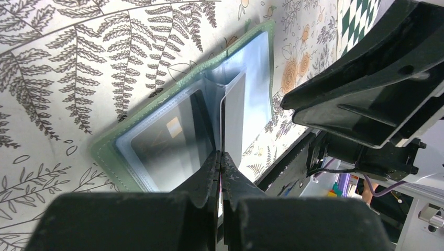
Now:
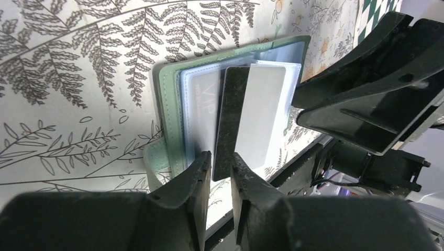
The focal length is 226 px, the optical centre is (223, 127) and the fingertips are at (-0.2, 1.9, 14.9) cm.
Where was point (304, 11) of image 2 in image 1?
[276, 1]
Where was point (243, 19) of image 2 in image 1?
[203, 19]
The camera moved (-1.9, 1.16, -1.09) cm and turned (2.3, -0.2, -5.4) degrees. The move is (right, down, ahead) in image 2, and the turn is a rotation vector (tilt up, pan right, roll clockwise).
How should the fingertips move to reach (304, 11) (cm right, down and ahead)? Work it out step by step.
Match in image 1: (276, 1)
Lens distortion: small
Without the rotation = (276, 1) rotated by (-2.3, 0.2, 5.4) degrees = (287, 18)
Shift in x = 287 - 304 = -17 px
Pixels from centre = 287 - 223 = 64 px
Depth = (focal length * move right - pixels from centre * move ahead) / shift = (226 * (-1.9) - 64 * (-1.09)) / (-17) = (-429.4 - (-69.76)) / (-17) = -359.64 / (-17) = 21.2 cm
Right of the camera ~ 7.7 cm
Down from the camera ~ -11.1 cm
From the fingertips = (right, down, depth) - fingertips = (7.7, -11.1, 21.2) - (-0.2, 1.9, 14.9) = (7.9, -13.0, 6.3) cm
If I closed now, would that point be between the fingertips? no
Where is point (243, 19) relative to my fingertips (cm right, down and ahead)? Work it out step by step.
Match in image 1: (203, 19)
Lens distortion: small
Without the rotation = (203, 19) rotated by (-2.3, 0.2, 5.4) degrees = (214, 29)
Shift in x = 214 - 243 = -29 px
Pixels from centre = 214 - 223 = -9 px
Depth = (focal length * move right - pixels from centre * move ahead) / shift = (226 * (-1.9) - (-9) * (-1.09)) / (-29) = (-429.4 - 9.81) / (-29) = -439.21 / (-29) = 15.1 cm
Right of the camera = (x - centre x) * depth / focal length = (243 - 223) * 15.1 / 226 = 1.3 cm
Down from the camera = (y - centre y) * depth / focal length = (19 - 127) * 15.1 / 226 = -7.2 cm
From the fingertips = (right, down, depth) - fingertips = (1.3, -7.2, 15.1) - (-0.2, 1.9, 14.9) = (1.5, -9.1, 0.2) cm
If I closed now, would that point be between the fingertips? no
